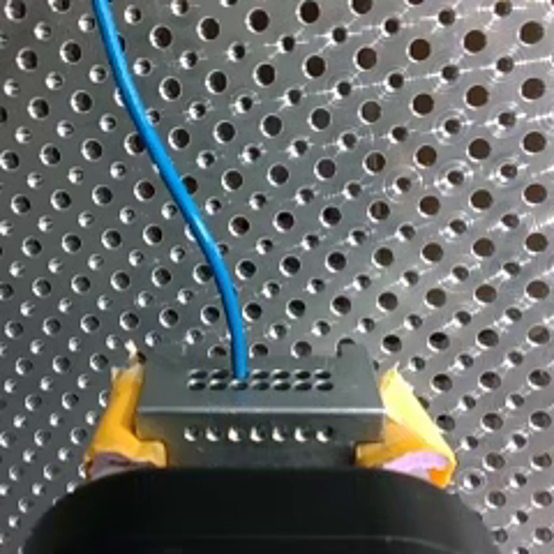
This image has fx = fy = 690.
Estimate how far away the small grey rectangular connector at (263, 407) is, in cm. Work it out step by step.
Real size: about 4.3 cm
Opposite edges: (139, 411), (381, 405)
Size in the image = sqrt((381 - 139)^2 + (411 - 405)^2) = 242 px
Depth = focal length * real size / size in the image = 690 * 4.3 / 242 = 12.3 cm
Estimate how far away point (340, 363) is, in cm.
13.7
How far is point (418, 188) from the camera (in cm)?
28.3
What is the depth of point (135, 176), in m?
0.304
